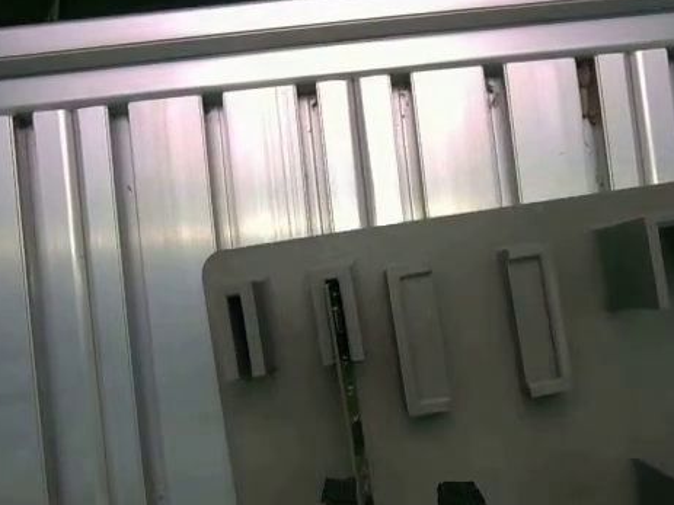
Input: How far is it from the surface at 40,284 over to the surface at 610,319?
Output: About 9.3 in apart.
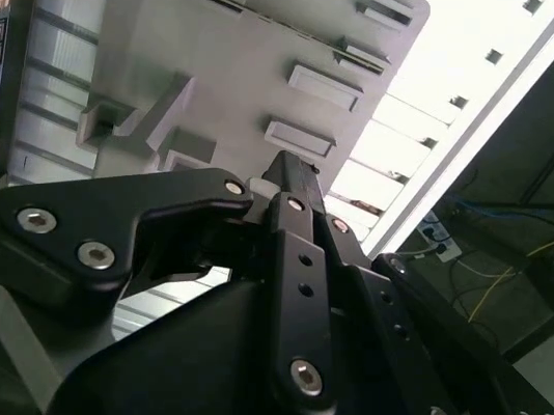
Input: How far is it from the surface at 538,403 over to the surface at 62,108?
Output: About 14.2 in apart.
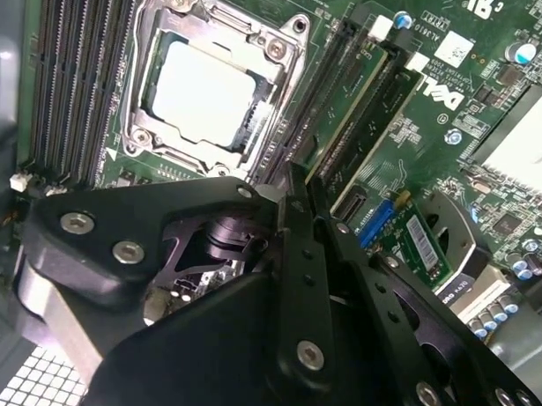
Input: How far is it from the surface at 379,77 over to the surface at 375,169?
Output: About 1.9 in apart.
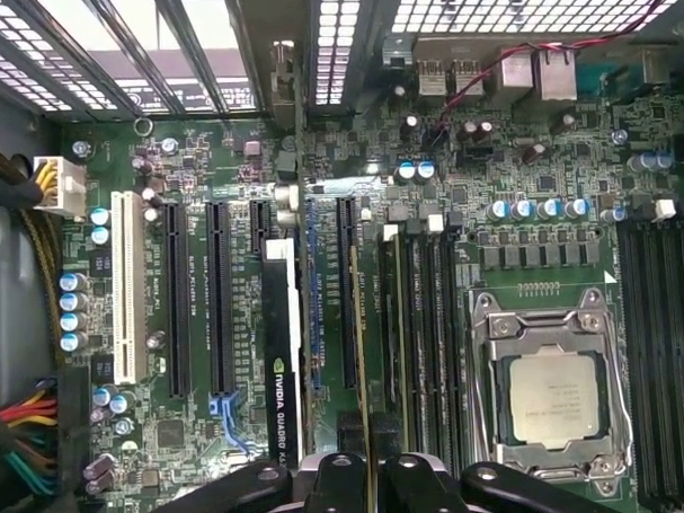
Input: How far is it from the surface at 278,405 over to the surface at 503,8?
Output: About 6.7 in apart.
